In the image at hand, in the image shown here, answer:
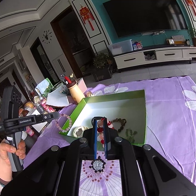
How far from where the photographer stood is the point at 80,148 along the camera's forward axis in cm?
6.9

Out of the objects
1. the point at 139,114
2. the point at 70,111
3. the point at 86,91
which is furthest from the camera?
the point at 86,91

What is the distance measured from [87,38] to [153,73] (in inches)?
65.76

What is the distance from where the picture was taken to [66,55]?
2459mm

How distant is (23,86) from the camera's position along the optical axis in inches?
141.76

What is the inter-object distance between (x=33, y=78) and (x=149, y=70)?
398.9 cm

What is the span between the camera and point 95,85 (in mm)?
1908

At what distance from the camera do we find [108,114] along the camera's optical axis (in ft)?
1.25

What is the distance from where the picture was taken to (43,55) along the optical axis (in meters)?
3.11

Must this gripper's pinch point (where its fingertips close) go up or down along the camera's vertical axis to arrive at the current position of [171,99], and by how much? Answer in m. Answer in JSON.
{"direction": "up", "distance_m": 0.031}

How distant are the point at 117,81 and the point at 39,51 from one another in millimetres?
3603

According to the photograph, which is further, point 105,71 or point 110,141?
point 105,71

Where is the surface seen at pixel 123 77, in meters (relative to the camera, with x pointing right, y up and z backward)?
(0.474, 0.368, -1.638)

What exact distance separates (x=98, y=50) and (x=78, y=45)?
2.05 metres

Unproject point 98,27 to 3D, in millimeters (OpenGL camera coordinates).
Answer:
(6, 1568, -1642)

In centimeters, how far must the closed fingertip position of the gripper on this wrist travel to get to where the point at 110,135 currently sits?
4.3

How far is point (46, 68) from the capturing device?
137.01 inches

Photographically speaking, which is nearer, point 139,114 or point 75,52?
point 139,114

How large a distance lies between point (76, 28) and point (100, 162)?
4178 millimetres

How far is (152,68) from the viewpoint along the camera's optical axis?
1496 mm

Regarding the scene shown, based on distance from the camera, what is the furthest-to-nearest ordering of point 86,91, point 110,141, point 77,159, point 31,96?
point 31,96 > point 86,91 > point 110,141 > point 77,159

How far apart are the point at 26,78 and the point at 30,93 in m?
0.79

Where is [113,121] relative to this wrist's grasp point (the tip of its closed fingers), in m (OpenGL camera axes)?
(0.053, -0.051, -0.203)

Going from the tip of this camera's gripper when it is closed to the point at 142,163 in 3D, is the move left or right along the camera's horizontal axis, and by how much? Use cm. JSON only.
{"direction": "right", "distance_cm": 2.9}

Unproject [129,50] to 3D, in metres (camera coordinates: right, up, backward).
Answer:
(0.602, 0.915, -1.530)

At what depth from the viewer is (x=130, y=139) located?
24.6cm

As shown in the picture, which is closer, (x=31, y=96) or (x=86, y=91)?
(x=86, y=91)
